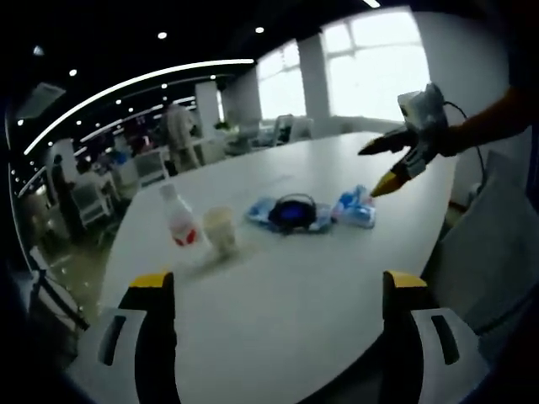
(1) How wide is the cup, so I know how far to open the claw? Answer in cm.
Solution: 5.4
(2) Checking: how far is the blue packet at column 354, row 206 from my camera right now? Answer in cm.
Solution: 38.6
